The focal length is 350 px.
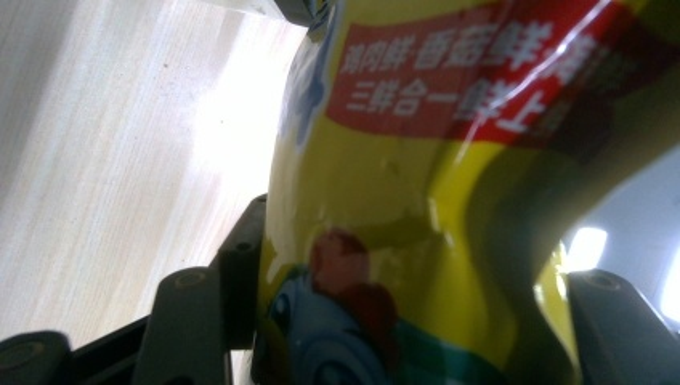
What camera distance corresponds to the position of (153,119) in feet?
0.586

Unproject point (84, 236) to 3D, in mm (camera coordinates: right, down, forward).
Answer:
(-122, 21, 166)

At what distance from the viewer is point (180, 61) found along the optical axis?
181 millimetres

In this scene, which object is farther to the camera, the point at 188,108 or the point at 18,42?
the point at 188,108

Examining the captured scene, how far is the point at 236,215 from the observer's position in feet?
0.963

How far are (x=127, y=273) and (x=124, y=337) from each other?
154mm

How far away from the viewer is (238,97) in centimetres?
23.9

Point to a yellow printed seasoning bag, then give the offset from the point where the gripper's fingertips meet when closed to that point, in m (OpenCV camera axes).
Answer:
(449, 193), offset (0.008, -0.006, -0.060)

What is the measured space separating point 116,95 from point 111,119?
11 millimetres

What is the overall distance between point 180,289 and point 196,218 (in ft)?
0.608

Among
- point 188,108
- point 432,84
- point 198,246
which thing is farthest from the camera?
point 198,246

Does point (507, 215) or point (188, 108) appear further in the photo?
point (188, 108)

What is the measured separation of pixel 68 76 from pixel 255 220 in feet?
0.344

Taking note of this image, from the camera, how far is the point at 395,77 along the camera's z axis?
0.055 metres

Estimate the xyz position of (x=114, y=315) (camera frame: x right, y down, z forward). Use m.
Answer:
(-0.131, 0.072, 0.202)

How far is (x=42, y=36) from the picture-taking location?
12.2 centimetres

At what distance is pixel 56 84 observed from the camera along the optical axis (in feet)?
0.431

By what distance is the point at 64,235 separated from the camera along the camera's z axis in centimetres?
15.6
